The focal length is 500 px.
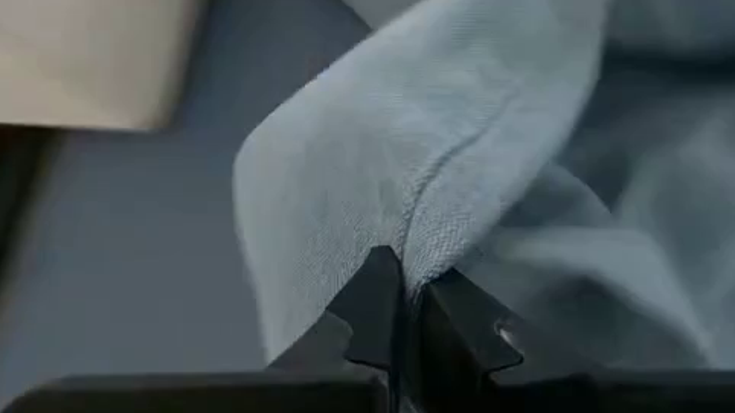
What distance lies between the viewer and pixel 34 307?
35.1cm

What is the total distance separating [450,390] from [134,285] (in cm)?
31.6

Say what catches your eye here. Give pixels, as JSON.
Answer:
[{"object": "denim", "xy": [423, 235]}]

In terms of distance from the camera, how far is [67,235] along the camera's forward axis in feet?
1.177

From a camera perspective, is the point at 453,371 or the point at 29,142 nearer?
the point at 453,371

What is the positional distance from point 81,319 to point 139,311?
47 millimetres

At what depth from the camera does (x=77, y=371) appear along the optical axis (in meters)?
0.331

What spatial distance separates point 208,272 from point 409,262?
25.7 cm

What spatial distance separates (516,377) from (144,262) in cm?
33.2

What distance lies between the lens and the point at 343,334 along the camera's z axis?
0.068 m

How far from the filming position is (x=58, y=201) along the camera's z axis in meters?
0.367

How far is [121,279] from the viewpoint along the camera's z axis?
34.1 centimetres

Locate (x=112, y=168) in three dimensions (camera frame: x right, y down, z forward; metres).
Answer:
(-0.193, -0.029, 0.366)

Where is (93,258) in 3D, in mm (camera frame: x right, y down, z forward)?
(-197, 37, 350)

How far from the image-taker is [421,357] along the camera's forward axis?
9.1 cm

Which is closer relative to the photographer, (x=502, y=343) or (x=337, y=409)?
(x=337, y=409)

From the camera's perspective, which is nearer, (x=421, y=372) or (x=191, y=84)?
(x=421, y=372)

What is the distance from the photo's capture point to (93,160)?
371 mm
